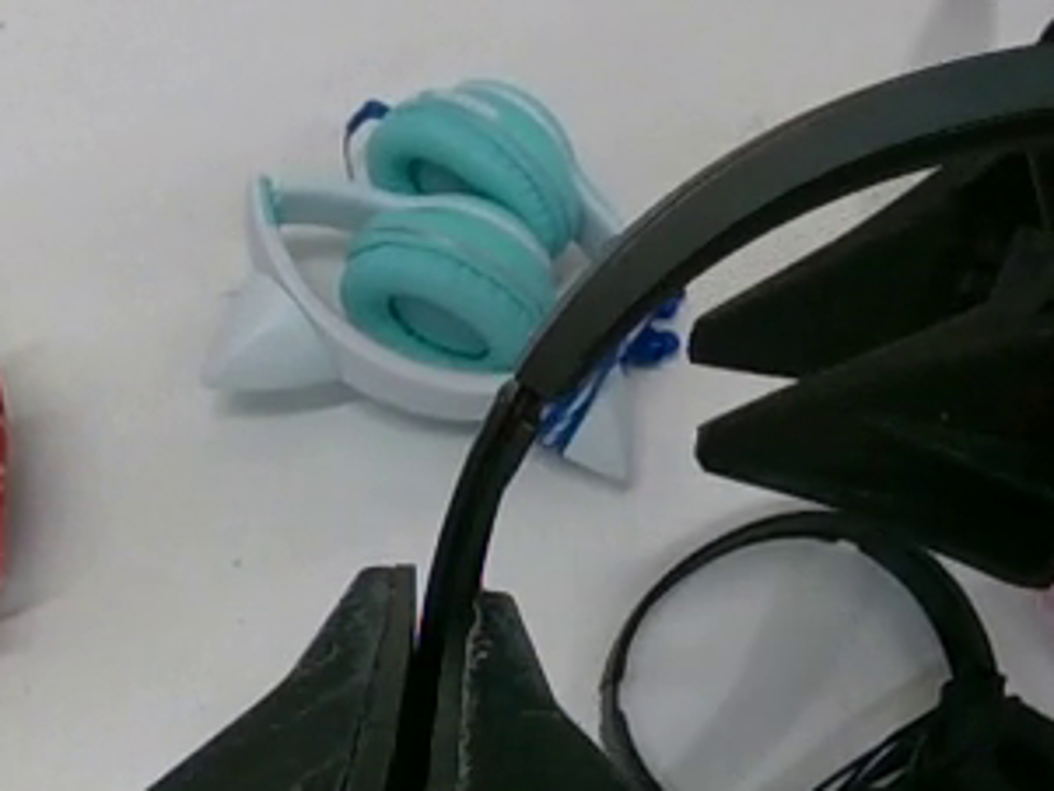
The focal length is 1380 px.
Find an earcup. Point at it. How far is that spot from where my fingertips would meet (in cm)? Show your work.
Where the fingertips would meet: at (437, 611), depth: about 14.9 cm
Earcup: at (442, 285), depth: about 50.3 cm
Forward = object depth - fingertip depth = 50.3 - 14.9 = 35.4 cm
Right of the fingertips: about -1.2 cm
Down from the fingertips: about -7.9 cm
Total distance = sqrt(forward^2 + right^2 + down^2) = sqrt(35.4^2 + (-1.2)^2 + (-7.9)^2) = 36.3 cm
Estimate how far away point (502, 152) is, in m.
0.530
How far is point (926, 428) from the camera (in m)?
0.287
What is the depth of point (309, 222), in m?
0.540
